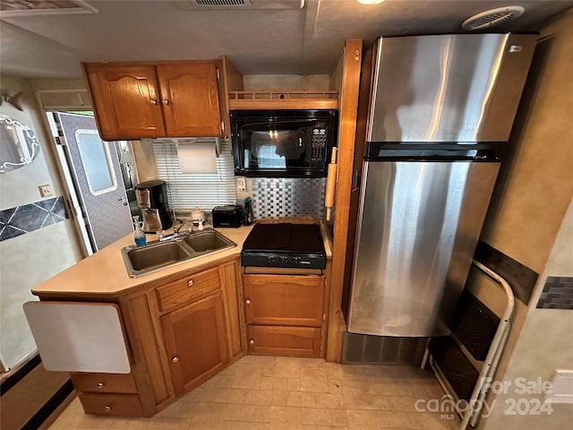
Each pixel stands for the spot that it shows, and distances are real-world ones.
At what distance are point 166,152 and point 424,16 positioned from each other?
1.94 metres

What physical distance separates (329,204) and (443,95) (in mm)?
783

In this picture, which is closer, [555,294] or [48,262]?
[555,294]

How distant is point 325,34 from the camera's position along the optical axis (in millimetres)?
1124

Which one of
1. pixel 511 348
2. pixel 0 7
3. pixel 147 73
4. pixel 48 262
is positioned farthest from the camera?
pixel 48 262

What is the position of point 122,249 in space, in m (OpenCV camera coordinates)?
(-1.12, 0.23, 1.52)

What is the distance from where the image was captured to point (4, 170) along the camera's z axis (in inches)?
64.0

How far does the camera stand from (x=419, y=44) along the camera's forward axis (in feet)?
3.16

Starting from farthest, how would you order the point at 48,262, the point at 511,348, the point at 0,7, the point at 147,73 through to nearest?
the point at 48,262, the point at 147,73, the point at 511,348, the point at 0,7

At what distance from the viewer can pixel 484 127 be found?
1032mm

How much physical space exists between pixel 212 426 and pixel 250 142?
179 cm

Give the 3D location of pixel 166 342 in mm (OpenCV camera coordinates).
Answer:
(-721, 770, 1349)

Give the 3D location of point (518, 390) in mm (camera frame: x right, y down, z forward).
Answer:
(1176, 886, 1132)

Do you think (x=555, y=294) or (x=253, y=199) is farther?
(x=253, y=199)

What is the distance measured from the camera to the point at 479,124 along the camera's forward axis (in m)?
1.03

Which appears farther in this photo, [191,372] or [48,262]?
[48,262]

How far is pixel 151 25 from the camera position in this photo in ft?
3.43

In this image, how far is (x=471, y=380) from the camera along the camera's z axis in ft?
4.18

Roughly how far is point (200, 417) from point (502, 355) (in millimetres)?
1748

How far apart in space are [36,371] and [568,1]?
3703 millimetres

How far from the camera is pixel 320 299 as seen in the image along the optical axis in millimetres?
1591

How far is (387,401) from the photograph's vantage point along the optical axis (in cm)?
150

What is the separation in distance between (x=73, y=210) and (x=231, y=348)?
6.38ft
